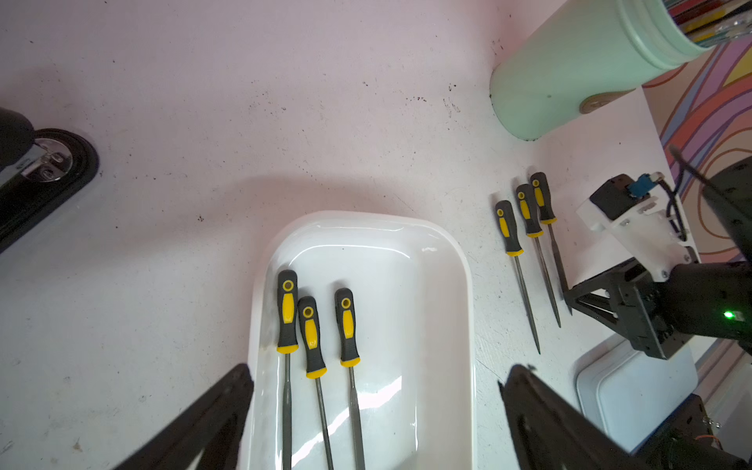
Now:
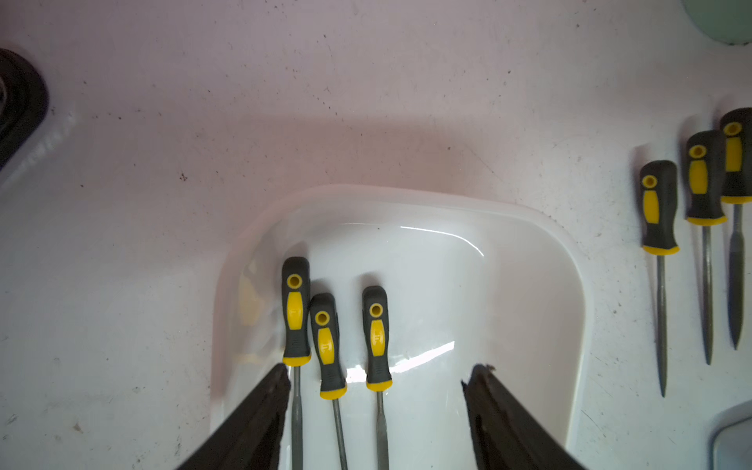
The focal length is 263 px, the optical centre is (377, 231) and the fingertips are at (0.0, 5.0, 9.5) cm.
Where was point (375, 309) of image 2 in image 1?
[345, 302]
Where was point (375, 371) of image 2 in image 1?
[347, 351]
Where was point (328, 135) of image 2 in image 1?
[307, 189]
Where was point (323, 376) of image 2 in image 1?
[309, 360]
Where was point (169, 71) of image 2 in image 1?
[195, 148]
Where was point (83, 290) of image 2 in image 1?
[103, 311]
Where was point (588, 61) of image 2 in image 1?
[457, 147]
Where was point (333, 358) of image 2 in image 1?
[316, 343]
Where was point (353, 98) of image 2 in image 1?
[322, 166]
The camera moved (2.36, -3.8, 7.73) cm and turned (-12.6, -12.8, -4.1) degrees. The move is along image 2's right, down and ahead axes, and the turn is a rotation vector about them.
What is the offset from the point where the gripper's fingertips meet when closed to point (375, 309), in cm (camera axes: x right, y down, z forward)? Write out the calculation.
In image 1: (345, 302)
Lens distortion: small
Corrected for the turn = (345, 302) rotated by (12.6, 12.8, 4.1) degrees = (401, 242)
Disparity in y = 242 - 309 = -67 px
Pixels from centre = 242 - 231 = 11 px
Depth = (focal length · move down - pixels from centre · move ahead) / disparity = (263 · (-3.8) - 11 · 7.73) / (-67) = (-999.4 - 85.03) / (-67) = -1084.43 / (-67) = 16.2 cm
Right of the camera ≈ -0.1 cm
Down from the camera ≈ 4.5 cm
From the fingertips = (right, down, depth) - fingertips = (-0.1, 4.5, 16.2) - (0.0, 5.0, 9.5) = (-0.1, -0.5, 6.7) cm
Between the fingers? no
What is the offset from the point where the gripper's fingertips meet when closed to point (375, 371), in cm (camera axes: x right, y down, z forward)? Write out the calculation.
In image 1: (347, 351)
Lens distortion: small
Corrected for the turn = (347, 351) rotated by (12.6, 12.8, 4.1) degrees = (400, 286)
Disparity in y = 286 - 371 = -85 px
Pixels from centre = 286 - 231 = 55 px
Depth = (focal length · move down - pixels from centre · move ahead) / disparity = (263 · (-3.8) - 55 · 7.73) / (-85) = (-999.4 - 425.15) / (-85) = -1424.55 / (-85) = 16.8 cm
Right of the camera ≈ -0.1 cm
Down from the camera ≈ 8.5 cm
From the fingertips = (right, down, depth) - fingertips = (-0.1, 8.5, 16.8) - (0.0, 5.0, 9.5) = (-0.1, 3.5, 7.3) cm
Between the fingers? no
